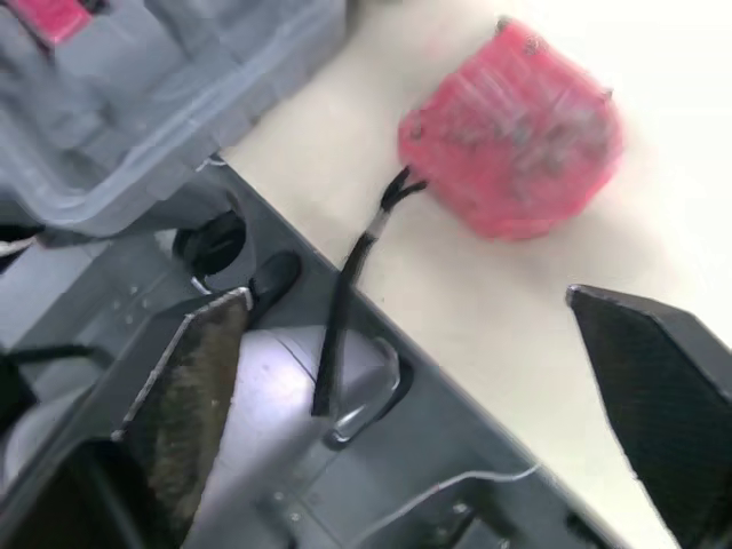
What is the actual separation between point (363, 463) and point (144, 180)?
0.74 m

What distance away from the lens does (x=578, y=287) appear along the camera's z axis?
0.10 meters

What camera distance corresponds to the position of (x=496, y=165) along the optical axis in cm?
14.5

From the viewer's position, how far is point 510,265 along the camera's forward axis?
0.15m

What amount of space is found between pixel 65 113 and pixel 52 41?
0.97 inches

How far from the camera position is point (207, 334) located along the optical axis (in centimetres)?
7.6

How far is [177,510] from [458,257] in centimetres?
11.0

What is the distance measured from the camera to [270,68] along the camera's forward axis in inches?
5.85

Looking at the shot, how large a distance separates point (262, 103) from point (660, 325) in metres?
0.14

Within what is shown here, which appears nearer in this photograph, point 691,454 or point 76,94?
point 691,454

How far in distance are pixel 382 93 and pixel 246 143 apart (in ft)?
0.18

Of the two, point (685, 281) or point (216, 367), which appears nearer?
point (216, 367)

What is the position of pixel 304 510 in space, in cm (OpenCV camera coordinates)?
(-10.8, 41.5, 79.4)

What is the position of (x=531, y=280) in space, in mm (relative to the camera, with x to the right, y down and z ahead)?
(53, 1, 144)

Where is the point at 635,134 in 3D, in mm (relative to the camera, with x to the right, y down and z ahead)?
(93, -49, 154)

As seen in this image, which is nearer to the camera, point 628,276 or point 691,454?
point 691,454

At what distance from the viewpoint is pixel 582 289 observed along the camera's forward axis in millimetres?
96

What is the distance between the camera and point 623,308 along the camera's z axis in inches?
3.10

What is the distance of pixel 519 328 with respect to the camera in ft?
0.46

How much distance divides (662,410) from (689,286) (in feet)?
0.30

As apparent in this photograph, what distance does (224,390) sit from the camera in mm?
82
